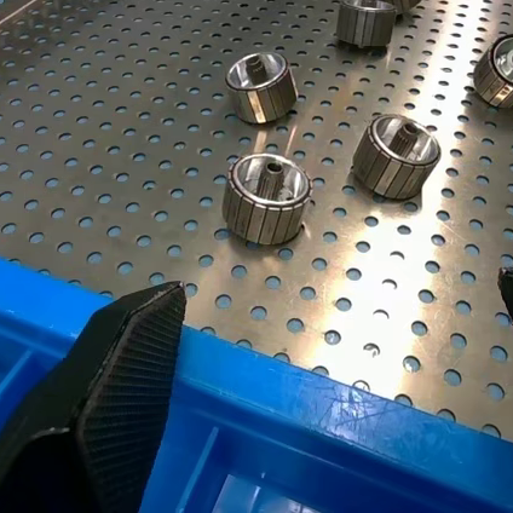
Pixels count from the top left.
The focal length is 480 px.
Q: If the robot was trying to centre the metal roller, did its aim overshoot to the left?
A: Yes.
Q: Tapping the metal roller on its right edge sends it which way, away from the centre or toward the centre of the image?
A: Toward the centre.
